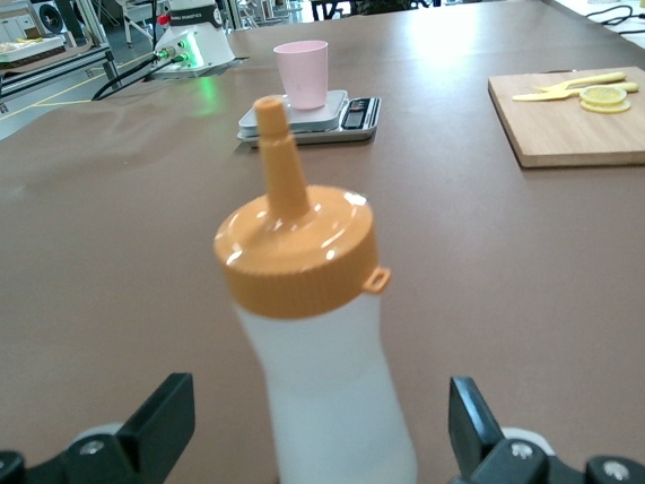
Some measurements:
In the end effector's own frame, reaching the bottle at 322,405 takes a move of 0.1 centimeters left, 0.7 centimeters down and 0.2 centimeters back.
